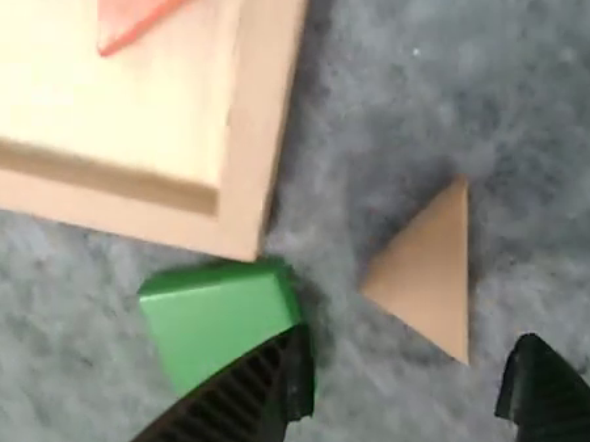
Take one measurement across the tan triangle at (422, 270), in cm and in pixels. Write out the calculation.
Actual span ~ 2.2 cm
Edge pixels: (369, 270), (467, 270)
Span in pixels = 467 - 369 = 98 px
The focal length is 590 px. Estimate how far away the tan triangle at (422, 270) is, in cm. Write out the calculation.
Distance from the camera = focal length * actual span / span in pixels = 590 * 2.2 / 98 = 13.2 cm
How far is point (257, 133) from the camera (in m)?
0.116
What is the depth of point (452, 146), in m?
0.124
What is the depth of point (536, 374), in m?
0.110
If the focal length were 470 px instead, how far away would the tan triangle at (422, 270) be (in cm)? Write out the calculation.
Distance from the camera = focal length * actual span / span in pixels = 470 * 2.2 / 98 = 10.6 cm
